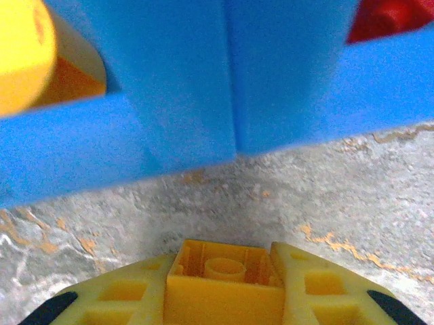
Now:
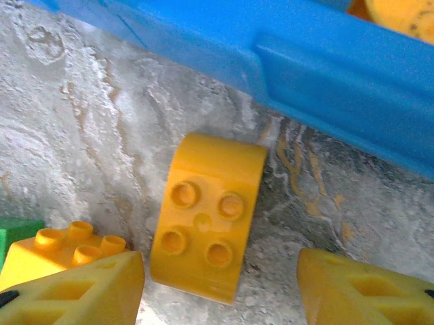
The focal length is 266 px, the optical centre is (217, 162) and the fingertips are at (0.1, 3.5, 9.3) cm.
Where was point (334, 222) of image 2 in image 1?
[72, 243]
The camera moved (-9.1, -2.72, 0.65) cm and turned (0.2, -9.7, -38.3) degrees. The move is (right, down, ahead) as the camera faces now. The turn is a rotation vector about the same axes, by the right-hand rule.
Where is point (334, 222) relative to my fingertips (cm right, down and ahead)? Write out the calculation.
In image 1: (72, 243)
Lens distortion: small
Without the rotation = (72, 243) rotated by (-0.2, 9.7, 38.3) degrees = (106, 152)
Disparity in x = 106 - 334 = -228 px
Pixels from centre = 106 - 217 = -111 px
Depth = (focal length * move right - pixels from centre * move ahead) / disparity = (266 * (-9.1) - (-111) * 0.65) / (-228) = (-2420.6 - (-72.15)) / (-228) = -2348.45 / (-228) = 10.3 cm
Right of the camera = (x - centre x) * depth / focal length = (334 - 217) * 10.3 / 266 = 4.5 cm
Down from the camera = (y - centre y) * depth / focal length = (222 - 162) * 10.3 / 266 = 2.3 cm
From the fingertips = (right, down, depth) - fingertips = (4.5, 2.3, 10.3) - (0.1, 3.5, 9.3) = (4.4, -1.2, 1.0) cm
Between the fingers? maybe
